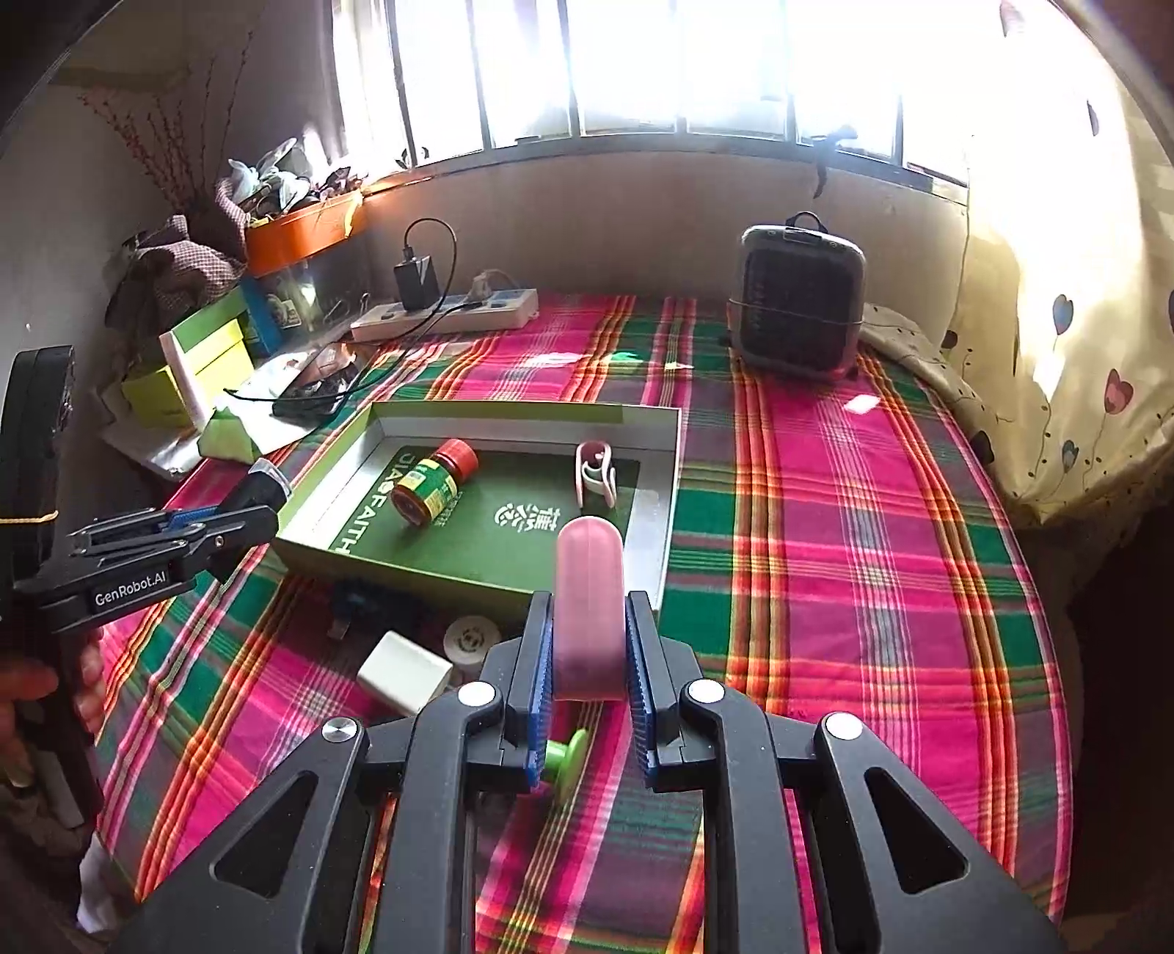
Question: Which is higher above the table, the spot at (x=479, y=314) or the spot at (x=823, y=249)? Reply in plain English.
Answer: It's the spot at (x=823, y=249).

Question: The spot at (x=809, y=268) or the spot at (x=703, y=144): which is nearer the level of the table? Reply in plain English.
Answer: It's the spot at (x=809, y=268).

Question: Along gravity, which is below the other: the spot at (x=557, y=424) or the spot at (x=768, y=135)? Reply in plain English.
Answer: It's the spot at (x=557, y=424).

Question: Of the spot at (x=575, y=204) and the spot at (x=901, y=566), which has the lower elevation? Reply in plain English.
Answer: It's the spot at (x=901, y=566).

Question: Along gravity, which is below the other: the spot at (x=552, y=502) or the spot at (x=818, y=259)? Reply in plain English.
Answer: It's the spot at (x=552, y=502).

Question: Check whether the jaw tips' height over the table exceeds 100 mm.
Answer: no

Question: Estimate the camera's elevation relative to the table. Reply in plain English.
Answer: It's 195 mm up.

